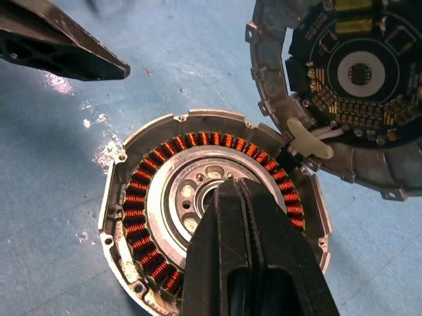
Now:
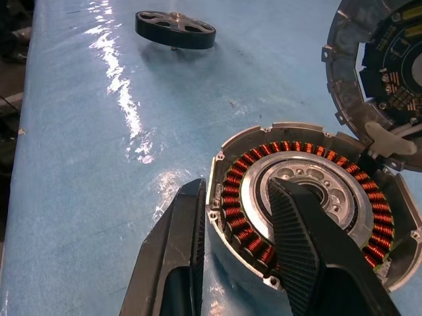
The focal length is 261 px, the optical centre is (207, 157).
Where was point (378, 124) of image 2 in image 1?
[300, 122]
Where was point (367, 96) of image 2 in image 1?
[291, 89]
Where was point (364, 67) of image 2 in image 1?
[290, 56]
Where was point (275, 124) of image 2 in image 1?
[192, 112]
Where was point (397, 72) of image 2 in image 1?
[323, 69]
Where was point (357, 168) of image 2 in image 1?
[276, 165]
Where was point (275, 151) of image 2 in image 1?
[191, 145]
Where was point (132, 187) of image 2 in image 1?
[14, 188]
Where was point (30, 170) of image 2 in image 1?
out of view
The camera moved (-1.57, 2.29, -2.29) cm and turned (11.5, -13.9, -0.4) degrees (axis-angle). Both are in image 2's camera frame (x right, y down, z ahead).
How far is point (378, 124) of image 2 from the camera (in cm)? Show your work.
Same point in image 1: (300, 122)
Lens distortion: small
Corrected for the turn = (300, 122) rotated by (-11.5, 13.9, 0.4) degrees = (379, 175)
Parallax in y = 175 - 124 = 51 px
Pixels from centre = 175 - 157 = 18 px
Depth = (focal length * move down - pixels from centre * move ahead) / parallax = (261 * 2.29 - 18 * (-2.29)) / 51 = (597.69 - (-41.22)) / 51 = 638.91 / 51 = 12.5 cm
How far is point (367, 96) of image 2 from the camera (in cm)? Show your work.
Same point in image 1: (291, 89)
Lens distortion: small
Corrected for the turn = (291, 89) rotated by (-11.5, 13.9, 0.4) degrees = (365, 139)
Parallax in y = 139 - 96 = 43 px
Pixels from centre = 139 - 157 = -18 px
Depth = (focal length * move down - pixels from centre * move ahead) / parallax = (261 * 2.29 - (-18) * (-2.29)) / 43 = (597.69 - 41.22) / 43 = 556.47 / 43 = 12.9 cm
